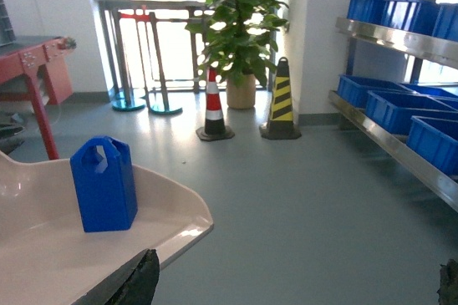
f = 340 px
Q1. Say the move that gets the fingers lined up with the beige tray at column 44, row 268.
A1. 20.6 cm left and 15.0 cm down should do it.

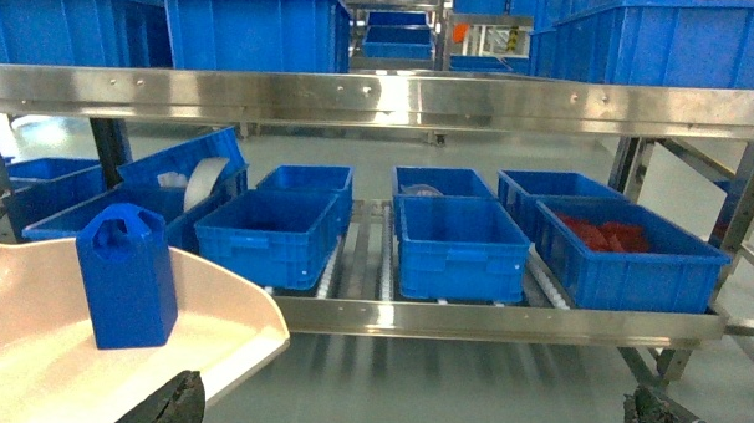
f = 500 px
Q2. Say the move that gets the fingers lined up with the tray at column 32, row 373.
A2. 21.2 cm left and 14.4 cm down should do it.

